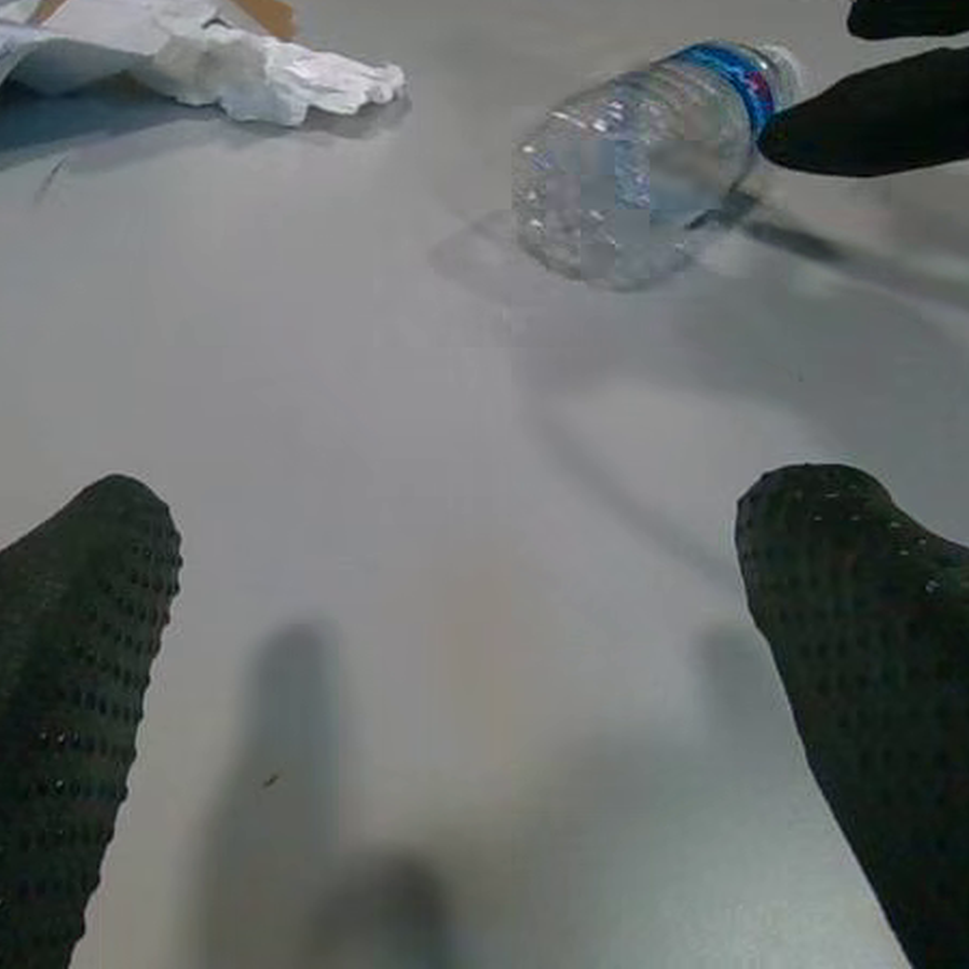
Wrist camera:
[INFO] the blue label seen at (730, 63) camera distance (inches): 10.5
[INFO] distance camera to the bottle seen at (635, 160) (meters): 0.242
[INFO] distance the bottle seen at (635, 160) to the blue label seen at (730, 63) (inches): 2.2
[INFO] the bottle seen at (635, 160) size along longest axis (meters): 0.087
